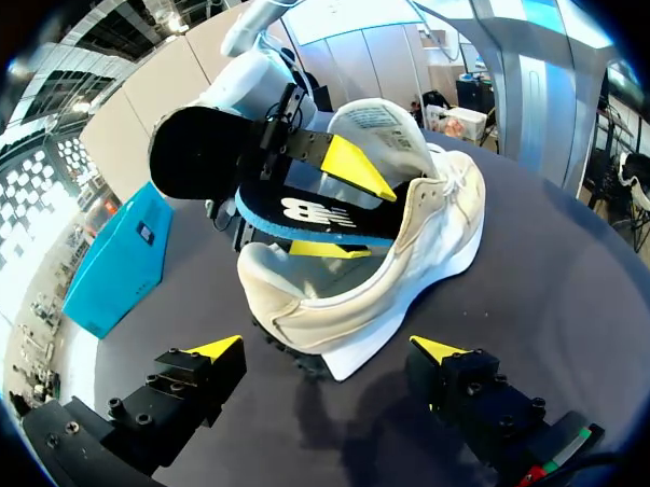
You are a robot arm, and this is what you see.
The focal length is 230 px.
1. Estimate how far from the lens the point at <401, 442> is. Use a full sentence.
Seen from the camera, the point at <401, 442> lies at a depth of 4.5 inches.
2. Which is farther from the spot the photo was taken from, the point at <293, 417> or the point at <429, 428>? Use a full sentence.
As for the point at <293, 417> and the point at <429, 428>, the farther away is the point at <293, 417>.
3. distance camera the point at <219, 328>
Use a full sentence.
The distance between the lens and the point at <219, 328> is 9.6 inches.
4. So how far away from us is the point at <494, 351> in this picture? Use a full sentence.
In this image, the depth of the point at <494, 351> is roughly 5.2 inches.
